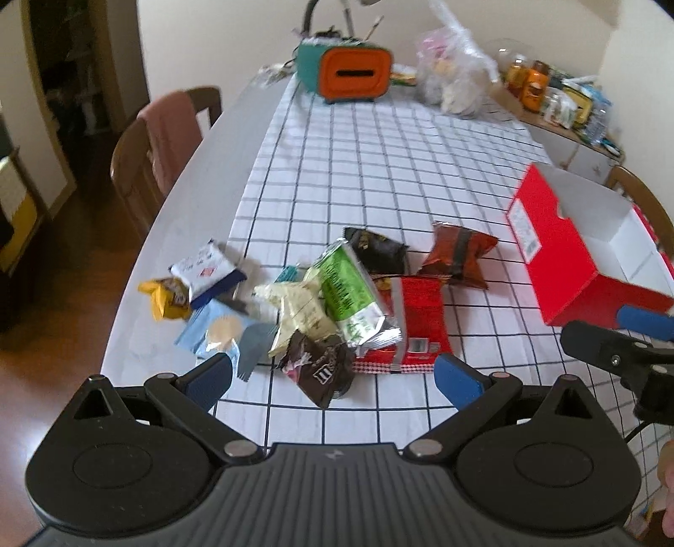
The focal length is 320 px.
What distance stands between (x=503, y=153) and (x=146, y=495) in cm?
76.7

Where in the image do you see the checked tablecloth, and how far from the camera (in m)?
(379, 168), 0.485 m

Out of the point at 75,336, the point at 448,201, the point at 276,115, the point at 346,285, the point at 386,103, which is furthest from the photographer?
the point at 75,336

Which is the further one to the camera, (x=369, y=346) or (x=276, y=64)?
(x=276, y=64)

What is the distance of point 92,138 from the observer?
2055 mm

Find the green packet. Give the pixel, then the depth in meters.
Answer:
(350, 295), 0.286 meters

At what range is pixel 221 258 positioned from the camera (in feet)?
1.06

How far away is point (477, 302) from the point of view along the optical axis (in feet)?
1.12

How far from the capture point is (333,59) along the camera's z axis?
0.54 m

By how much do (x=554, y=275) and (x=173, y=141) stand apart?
2.585ft

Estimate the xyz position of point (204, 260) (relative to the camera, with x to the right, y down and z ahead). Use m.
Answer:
(-0.140, -0.022, 0.320)

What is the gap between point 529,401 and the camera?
3.11 inches

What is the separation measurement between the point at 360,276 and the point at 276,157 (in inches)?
11.82

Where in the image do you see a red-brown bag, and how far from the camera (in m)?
(457, 257), 0.320 m

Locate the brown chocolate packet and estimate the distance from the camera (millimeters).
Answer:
(322,370), 246 millimeters

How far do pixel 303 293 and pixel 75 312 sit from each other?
4.614ft

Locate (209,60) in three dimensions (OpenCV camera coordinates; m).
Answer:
(-0.441, -0.784, 0.856)

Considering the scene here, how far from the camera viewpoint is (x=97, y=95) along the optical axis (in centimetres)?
185.3

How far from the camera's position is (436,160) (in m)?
0.53

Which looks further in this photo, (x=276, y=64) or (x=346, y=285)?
(x=276, y=64)

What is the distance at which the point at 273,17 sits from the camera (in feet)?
2.46
